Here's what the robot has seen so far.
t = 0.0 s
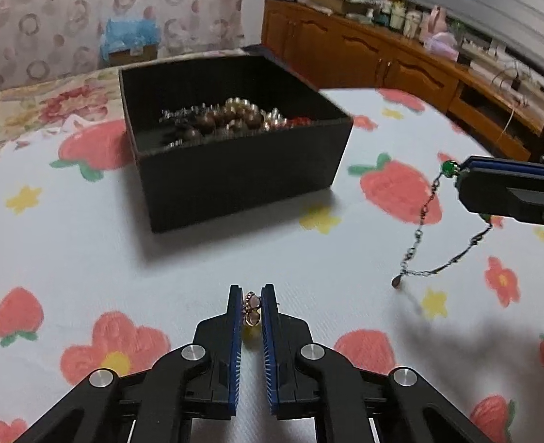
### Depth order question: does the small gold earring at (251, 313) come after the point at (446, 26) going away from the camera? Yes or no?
No

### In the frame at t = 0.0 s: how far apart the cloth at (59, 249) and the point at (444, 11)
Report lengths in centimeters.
Approximately 178.2 cm

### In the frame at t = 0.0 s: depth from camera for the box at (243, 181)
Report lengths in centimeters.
Approximately 16.5 cm

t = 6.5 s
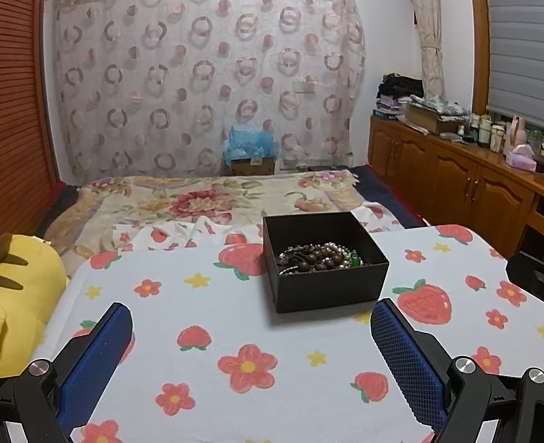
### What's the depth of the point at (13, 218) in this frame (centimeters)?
Approximately 73.5 cm

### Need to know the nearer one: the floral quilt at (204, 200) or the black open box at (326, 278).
The black open box

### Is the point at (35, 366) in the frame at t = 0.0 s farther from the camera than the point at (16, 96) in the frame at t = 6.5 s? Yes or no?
No

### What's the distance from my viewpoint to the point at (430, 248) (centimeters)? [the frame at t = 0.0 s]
Approximately 18.9 cm

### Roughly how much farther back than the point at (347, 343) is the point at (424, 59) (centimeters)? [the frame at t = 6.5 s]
Approximately 150.0 cm

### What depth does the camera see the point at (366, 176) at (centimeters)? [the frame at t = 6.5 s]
Approximately 152.8 cm

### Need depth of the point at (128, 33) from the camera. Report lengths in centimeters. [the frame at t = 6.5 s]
Approximately 159.1 cm

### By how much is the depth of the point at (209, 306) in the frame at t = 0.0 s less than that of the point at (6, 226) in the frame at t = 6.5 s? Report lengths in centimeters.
54.8 cm

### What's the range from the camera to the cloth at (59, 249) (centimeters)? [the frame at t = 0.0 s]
Approximately 14.3 cm

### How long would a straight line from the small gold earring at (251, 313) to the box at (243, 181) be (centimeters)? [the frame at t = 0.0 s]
Approximately 7.2 cm

